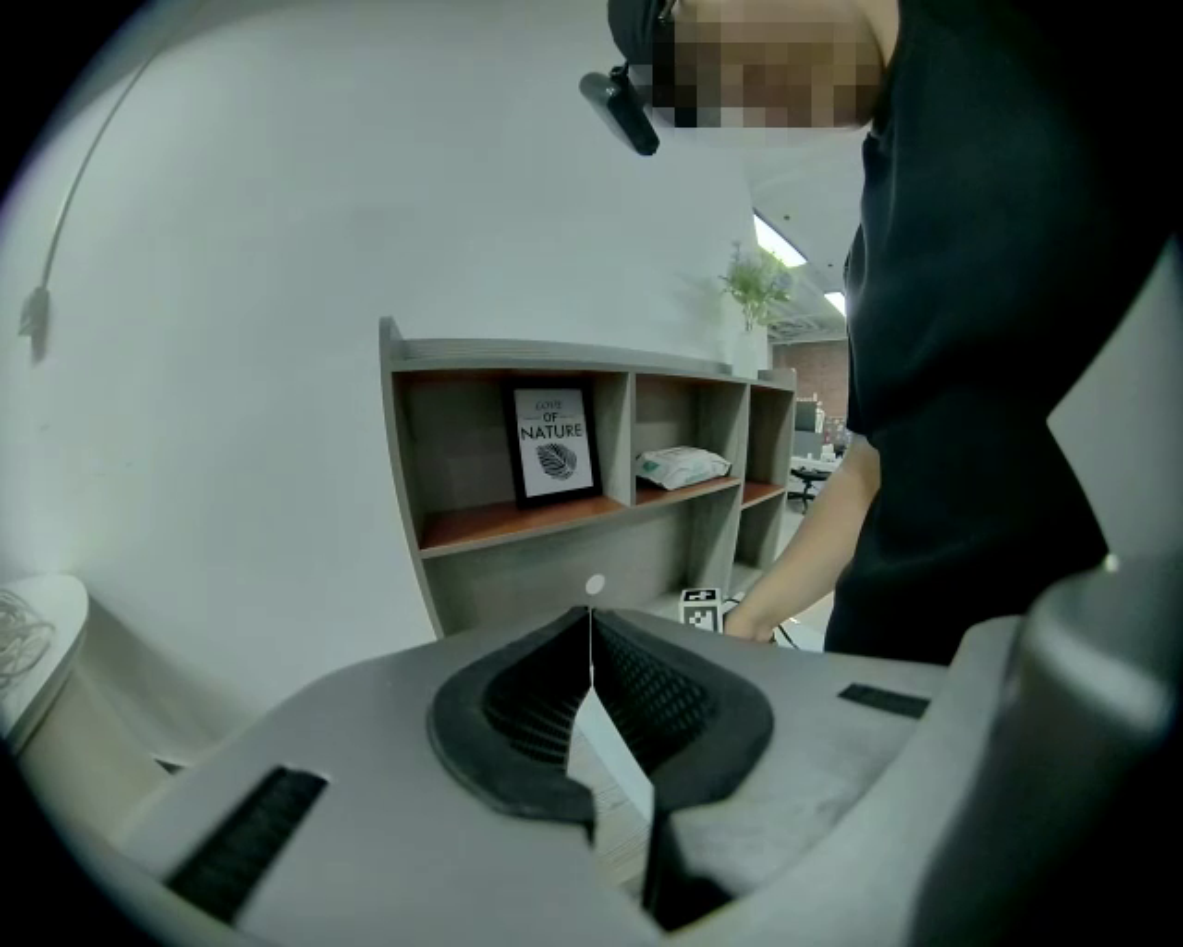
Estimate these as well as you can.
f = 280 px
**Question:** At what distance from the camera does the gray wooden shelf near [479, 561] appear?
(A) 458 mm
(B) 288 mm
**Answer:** (A)

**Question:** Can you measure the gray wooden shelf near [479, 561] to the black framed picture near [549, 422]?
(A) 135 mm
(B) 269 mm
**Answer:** (B)

